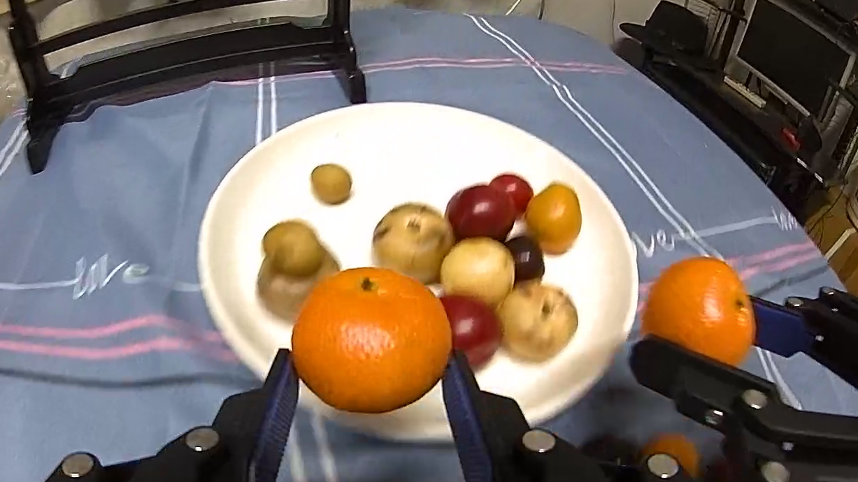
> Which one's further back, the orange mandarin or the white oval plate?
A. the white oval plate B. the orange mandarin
A. the white oval plate
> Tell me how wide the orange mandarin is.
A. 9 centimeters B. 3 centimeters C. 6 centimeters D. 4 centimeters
D. 4 centimeters
